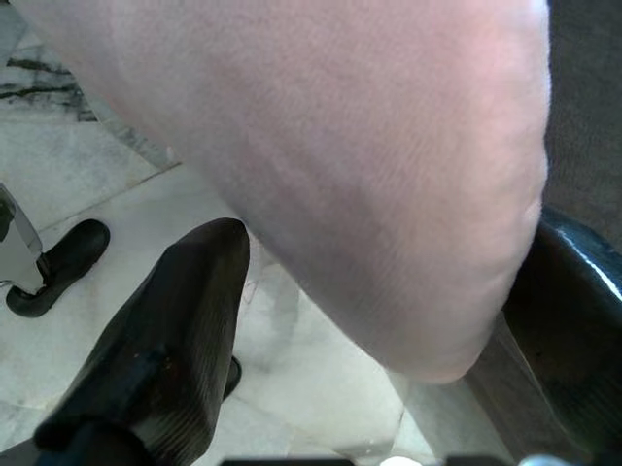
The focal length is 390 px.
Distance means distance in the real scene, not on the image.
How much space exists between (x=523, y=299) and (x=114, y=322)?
0.077m

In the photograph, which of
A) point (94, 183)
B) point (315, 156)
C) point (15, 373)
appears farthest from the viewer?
point (94, 183)

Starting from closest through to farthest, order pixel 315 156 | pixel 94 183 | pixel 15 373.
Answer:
pixel 315 156
pixel 15 373
pixel 94 183

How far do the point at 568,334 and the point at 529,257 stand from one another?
15mm

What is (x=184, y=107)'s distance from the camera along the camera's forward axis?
6.5 centimetres

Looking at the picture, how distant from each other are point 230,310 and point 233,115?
39 mm

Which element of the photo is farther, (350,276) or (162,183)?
(162,183)

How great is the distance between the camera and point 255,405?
580mm

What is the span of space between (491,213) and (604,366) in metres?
0.031

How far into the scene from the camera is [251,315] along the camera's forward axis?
24.08 inches

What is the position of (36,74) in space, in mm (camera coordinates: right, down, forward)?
(-506, -274, 711)

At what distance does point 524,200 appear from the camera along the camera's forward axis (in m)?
0.064

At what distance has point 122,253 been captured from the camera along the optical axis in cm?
65.2

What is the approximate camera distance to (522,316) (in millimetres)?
79

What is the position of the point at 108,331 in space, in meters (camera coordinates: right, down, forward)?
(-0.033, 0.018, 0.062)

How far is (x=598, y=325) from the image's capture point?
6.2cm

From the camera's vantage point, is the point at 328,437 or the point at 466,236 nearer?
the point at 466,236

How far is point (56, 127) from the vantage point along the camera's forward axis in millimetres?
702

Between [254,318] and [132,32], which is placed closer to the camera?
[132,32]

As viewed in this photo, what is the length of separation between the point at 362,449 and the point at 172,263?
0.626 meters

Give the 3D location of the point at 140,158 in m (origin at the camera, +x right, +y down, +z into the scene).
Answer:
(-0.305, -0.116, 0.689)

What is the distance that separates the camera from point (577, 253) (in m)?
0.066
